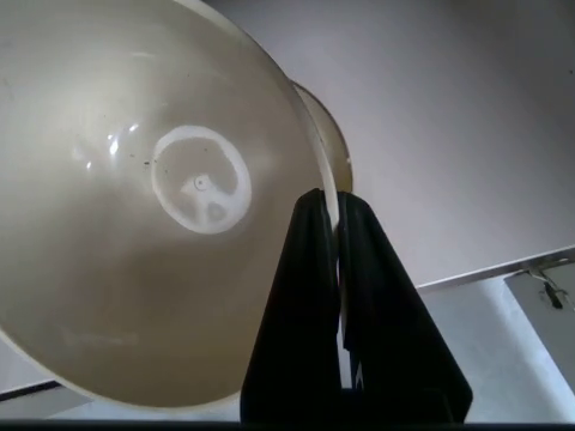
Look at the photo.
Prompt: Determine whether the point at <11, 359> is positioned farther from the camera than the point at <462, 231>. Reply YES or NO.
Response: YES

Prompt: distance from camera to the point at <100, 297>?
Response: about 7.4 inches

Prompt: Report the depth value at the point at <206, 289>.
Response: about 7.6 inches

Prompt: How much distance separates the camera from the point at <491, 201>?
Response: about 8.0 inches

Prompt: Checking: how far is the point at <106, 144> from my camera right now?
Response: about 7.6 inches

Prompt: What's the depth to the point at <351, 184>?
Response: about 8.7 inches

